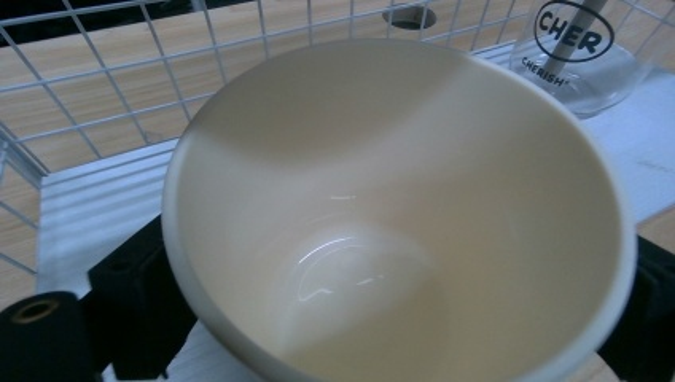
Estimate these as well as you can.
Question: What is the depth value of pixel <32, 196>? Use a full sentence.
Answer: The depth at pixel <32, 196> is 18.6 cm.

Question: What is the depth value of pixel <198, 352>? Use a full sentence.
Answer: The depth at pixel <198, 352> is 12.8 cm.

Question: What is the depth value of pixel <379, 215>? Use a full sentence.
Answer: The depth at pixel <379, 215> is 12.4 cm.

